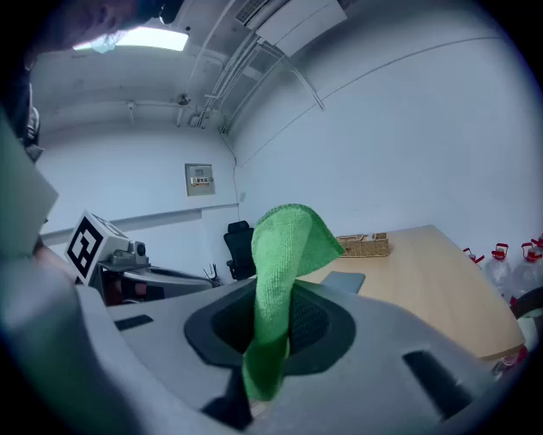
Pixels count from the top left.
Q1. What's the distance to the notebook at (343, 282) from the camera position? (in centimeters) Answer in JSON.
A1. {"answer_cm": 42.8}

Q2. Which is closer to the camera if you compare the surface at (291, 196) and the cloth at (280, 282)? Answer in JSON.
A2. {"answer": "cloth at (280, 282)"}

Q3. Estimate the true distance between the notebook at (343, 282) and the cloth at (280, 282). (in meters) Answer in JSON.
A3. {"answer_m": 0.480}

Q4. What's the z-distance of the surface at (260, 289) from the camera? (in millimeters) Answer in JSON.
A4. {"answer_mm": 85}

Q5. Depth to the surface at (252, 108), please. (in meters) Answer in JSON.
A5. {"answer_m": 1.828}

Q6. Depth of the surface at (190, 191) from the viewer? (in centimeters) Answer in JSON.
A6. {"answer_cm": 187.9}

